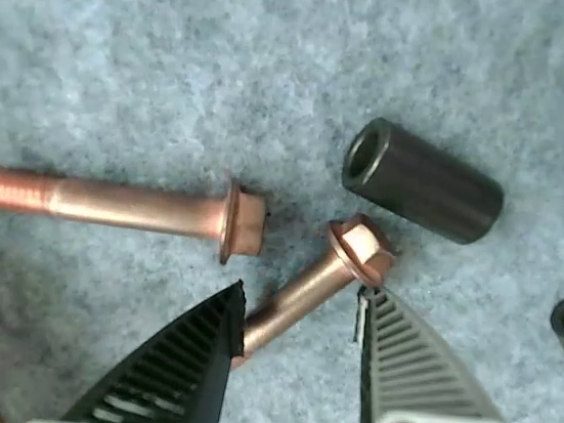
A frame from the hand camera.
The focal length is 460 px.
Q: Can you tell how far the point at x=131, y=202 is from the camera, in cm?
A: ~10.6 cm
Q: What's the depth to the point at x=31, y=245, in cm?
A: ~11.6 cm
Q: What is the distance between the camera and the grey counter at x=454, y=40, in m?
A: ~0.107 m
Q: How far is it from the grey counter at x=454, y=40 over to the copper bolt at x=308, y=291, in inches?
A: ~2.7 in
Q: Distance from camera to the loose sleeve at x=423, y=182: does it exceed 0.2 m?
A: no
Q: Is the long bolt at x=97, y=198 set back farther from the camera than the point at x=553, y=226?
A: no
